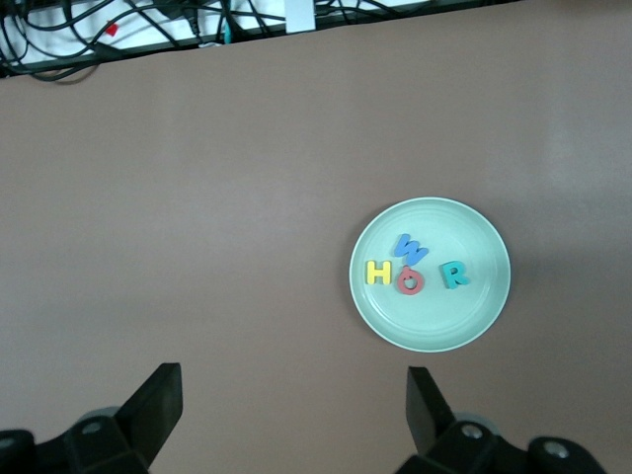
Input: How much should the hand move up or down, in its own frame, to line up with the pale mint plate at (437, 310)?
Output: Down by 0.060 meters
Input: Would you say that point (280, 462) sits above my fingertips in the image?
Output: No
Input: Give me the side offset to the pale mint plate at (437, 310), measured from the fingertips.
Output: Right by 0.168 meters
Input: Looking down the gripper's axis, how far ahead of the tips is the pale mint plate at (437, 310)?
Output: 0.340 meters
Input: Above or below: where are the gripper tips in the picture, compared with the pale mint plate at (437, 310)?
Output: Below
